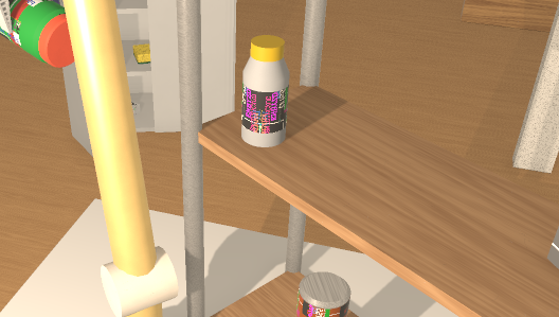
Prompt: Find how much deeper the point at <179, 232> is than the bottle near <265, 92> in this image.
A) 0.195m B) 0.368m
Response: B)

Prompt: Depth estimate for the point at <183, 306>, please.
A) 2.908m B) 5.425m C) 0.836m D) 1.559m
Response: C)

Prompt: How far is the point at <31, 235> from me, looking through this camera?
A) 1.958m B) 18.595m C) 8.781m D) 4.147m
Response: A)

